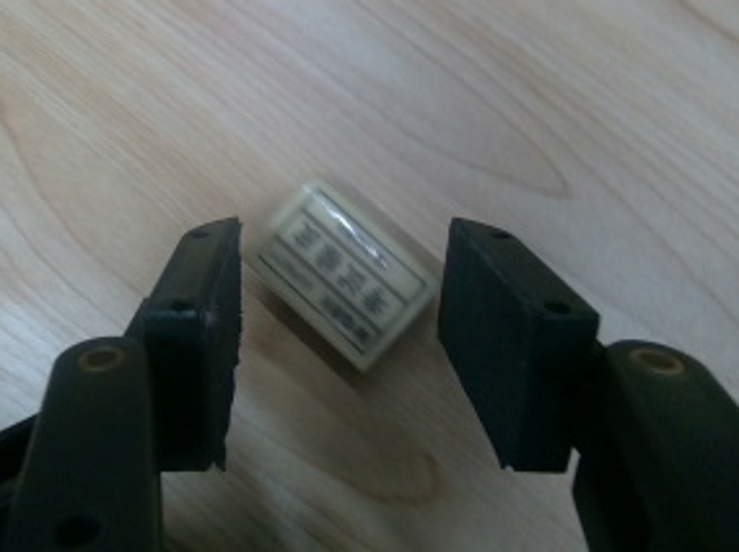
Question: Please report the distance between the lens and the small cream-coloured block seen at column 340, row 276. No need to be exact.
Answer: about 4 inches

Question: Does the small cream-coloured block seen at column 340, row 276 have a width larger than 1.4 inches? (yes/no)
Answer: no

